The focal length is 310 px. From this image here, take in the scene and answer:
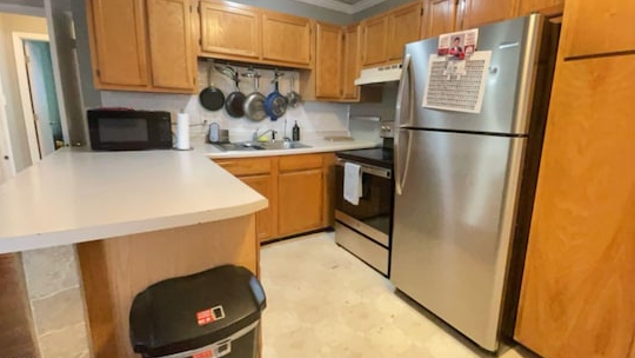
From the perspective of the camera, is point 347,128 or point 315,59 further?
point 347,128

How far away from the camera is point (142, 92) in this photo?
9.09 feet

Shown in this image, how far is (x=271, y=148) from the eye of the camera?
2.93m

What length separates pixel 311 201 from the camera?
3110mm

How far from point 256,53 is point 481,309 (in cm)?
271

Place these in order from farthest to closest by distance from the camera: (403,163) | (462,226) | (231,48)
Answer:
(231,48), (403,163), (462,226)

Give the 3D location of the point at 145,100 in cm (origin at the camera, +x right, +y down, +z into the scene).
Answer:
(-153, -71, 284)

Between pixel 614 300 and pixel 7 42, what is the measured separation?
19.5 ft

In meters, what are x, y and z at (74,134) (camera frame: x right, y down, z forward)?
(-2.02, -0.37, 2.69)

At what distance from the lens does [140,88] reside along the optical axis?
2592 mm

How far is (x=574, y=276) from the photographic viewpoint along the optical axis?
1380 mm

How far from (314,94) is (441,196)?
1984 mm

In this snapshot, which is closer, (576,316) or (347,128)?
(576,316)

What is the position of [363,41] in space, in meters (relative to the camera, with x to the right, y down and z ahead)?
(0.48, -1.39, 3.08)

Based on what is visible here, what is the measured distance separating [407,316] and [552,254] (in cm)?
94

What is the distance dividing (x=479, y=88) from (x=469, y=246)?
0.83m

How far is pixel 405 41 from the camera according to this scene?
2.59 metres

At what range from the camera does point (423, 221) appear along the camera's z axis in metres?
1.91

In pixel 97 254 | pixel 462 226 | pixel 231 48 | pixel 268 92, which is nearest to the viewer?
pixel 97 254

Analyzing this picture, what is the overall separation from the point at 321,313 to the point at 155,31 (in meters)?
2.50

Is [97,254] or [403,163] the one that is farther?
[403,163]

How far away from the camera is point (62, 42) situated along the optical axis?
8.23ft

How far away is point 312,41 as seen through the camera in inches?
125
